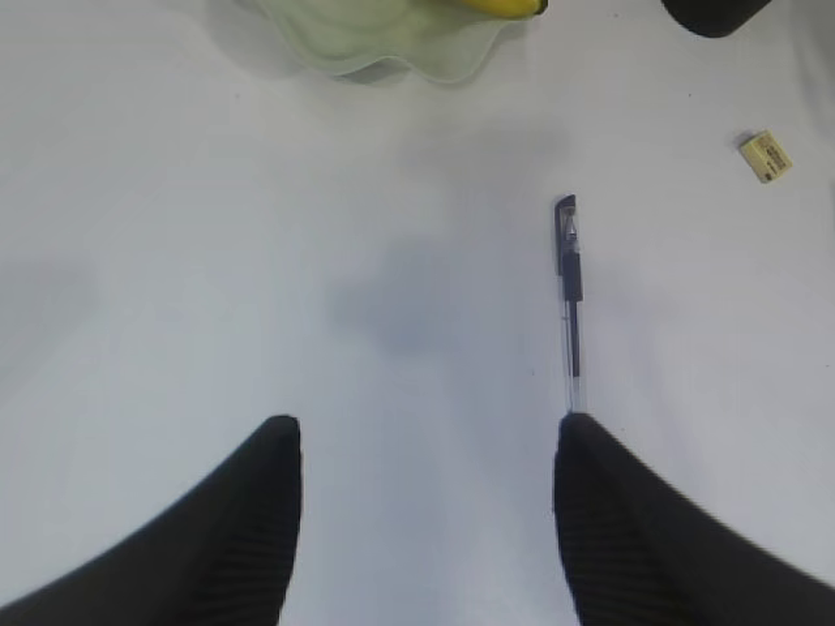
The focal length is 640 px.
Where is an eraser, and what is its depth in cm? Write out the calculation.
Location: (766, 155)
Edges: (753, 138), (780, 176)
Size in the image = √((780 − 753)² + (176 − 138)²) = 47 px
Actual size ≈ 3.3 cm
Distance from the camera = focal length × actual size / size in the image = 640 × 3.3 / 47 = 44.9 cm
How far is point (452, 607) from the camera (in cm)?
33.5
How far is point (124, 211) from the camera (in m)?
0.335
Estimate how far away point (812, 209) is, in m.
0.470
